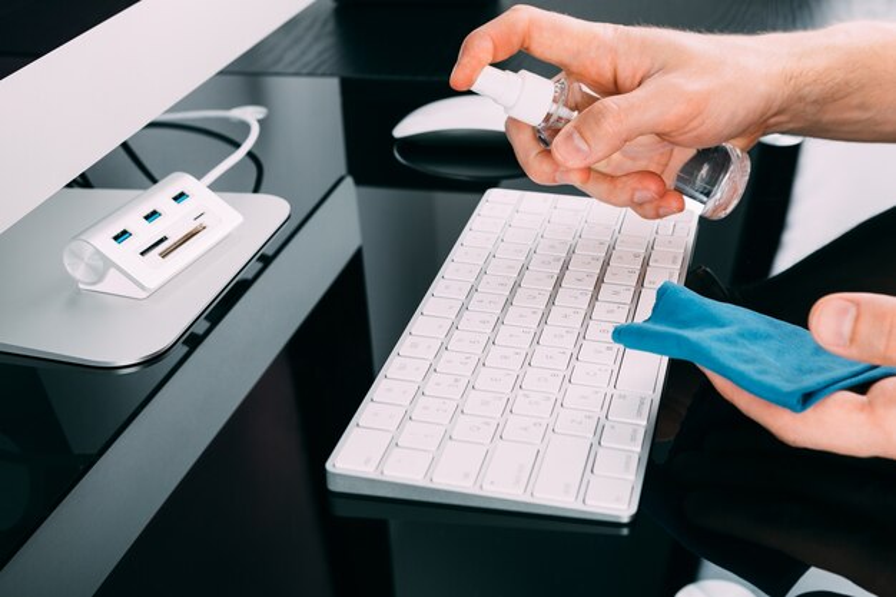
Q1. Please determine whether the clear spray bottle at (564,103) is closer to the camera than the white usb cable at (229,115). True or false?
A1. True

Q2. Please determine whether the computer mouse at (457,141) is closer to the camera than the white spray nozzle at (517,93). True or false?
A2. False

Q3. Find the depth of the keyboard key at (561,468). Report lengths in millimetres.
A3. 587

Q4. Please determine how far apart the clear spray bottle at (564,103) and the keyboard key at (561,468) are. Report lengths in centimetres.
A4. 24.3

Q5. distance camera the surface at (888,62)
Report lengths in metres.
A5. 0.817

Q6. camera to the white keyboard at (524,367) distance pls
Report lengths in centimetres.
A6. 63.9

